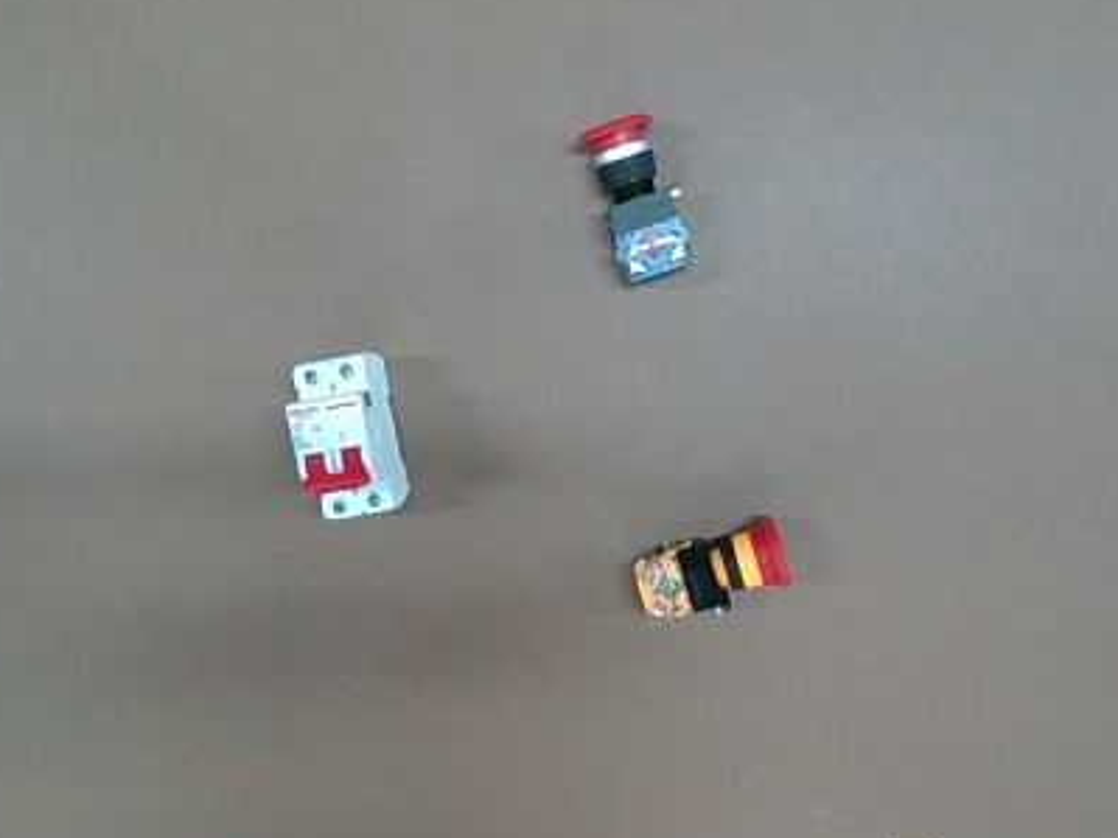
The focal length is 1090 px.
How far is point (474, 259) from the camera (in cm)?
55.5
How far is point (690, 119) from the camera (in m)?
0.55
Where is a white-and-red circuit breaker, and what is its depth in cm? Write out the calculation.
Location: (340, 419)
Edge pixels: (329, 361), (360, 515)
Apparent size = √((360 - 329)² + (515 - 361)²) = 157 px
Physical size ≈ 7.5 cm
Distance from the camera = focal length × physical size / apparent size = 1090 × 7.5 / 157 = 52.1 cm
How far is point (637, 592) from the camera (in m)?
0.58
